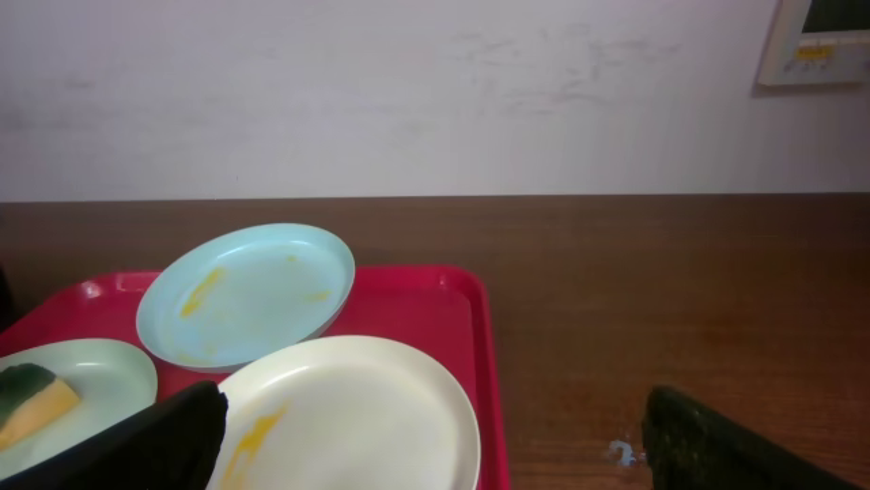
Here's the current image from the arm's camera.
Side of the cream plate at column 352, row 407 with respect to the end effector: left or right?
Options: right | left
left
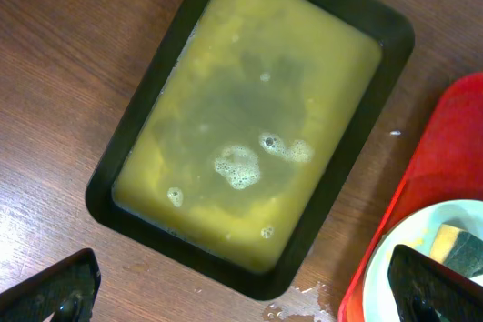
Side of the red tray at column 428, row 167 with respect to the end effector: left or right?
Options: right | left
right
